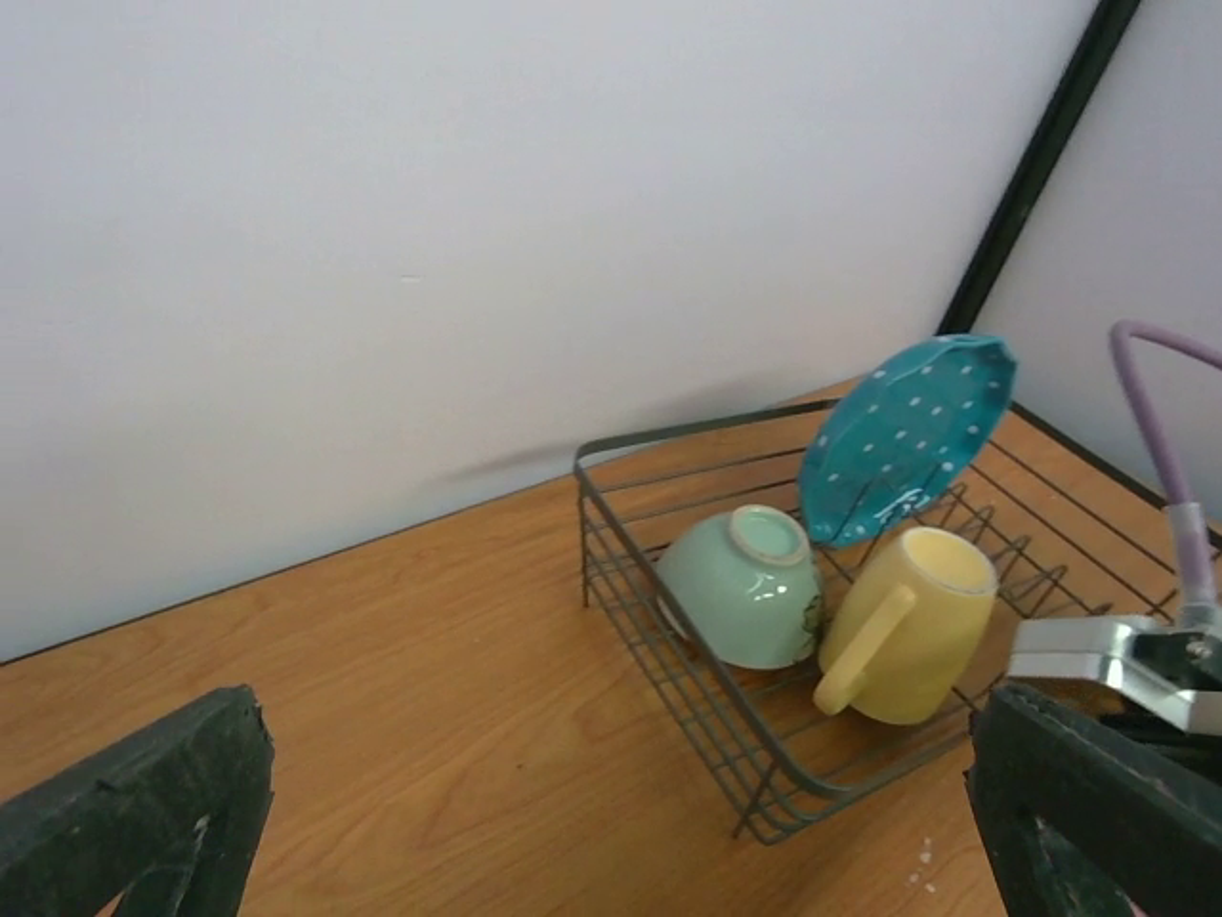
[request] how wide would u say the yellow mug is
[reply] 7.6 cm
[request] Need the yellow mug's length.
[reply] 11.9 cm
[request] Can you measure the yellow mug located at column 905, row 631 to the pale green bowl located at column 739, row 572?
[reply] 10.0 cm
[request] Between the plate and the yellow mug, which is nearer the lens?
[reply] The yellow mug
